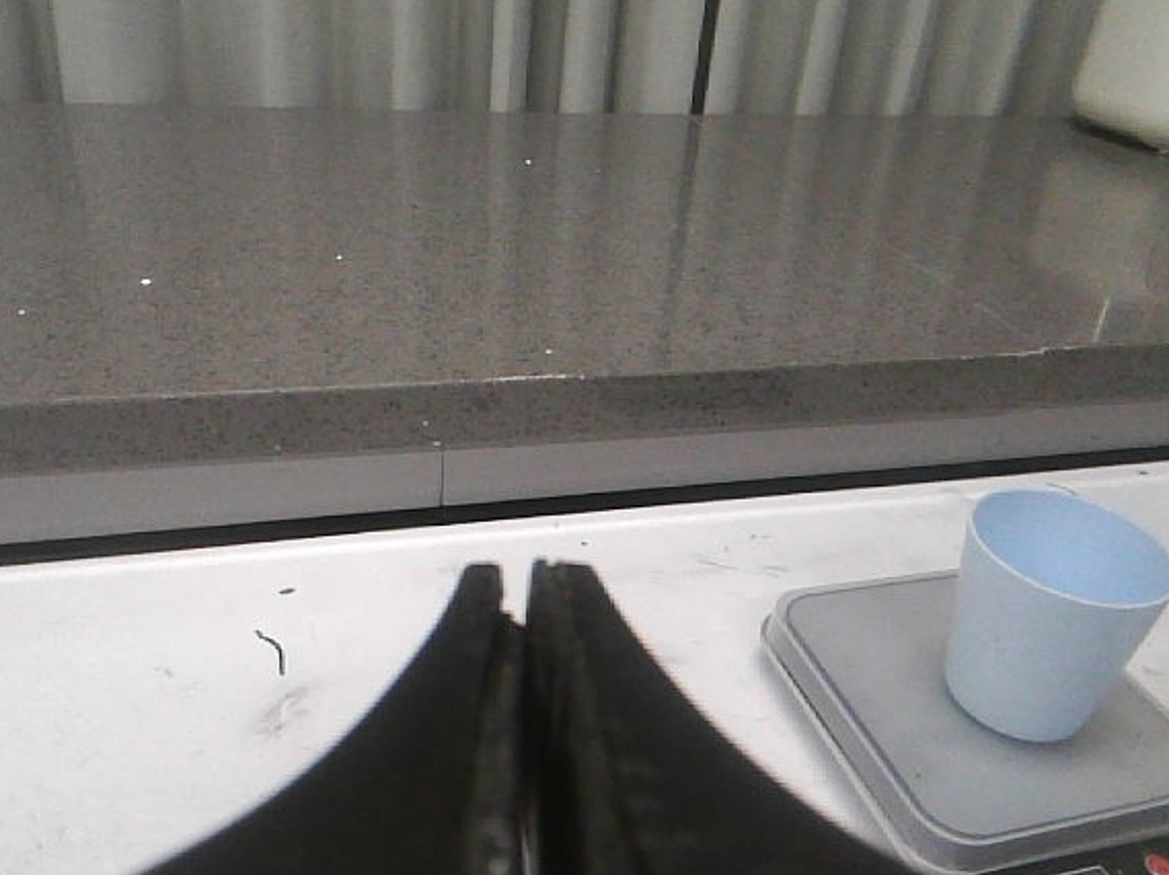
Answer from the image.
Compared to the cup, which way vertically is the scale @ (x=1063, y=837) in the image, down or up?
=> Down.
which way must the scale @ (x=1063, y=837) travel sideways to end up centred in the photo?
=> Left.
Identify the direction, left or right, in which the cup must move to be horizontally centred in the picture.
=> Left.
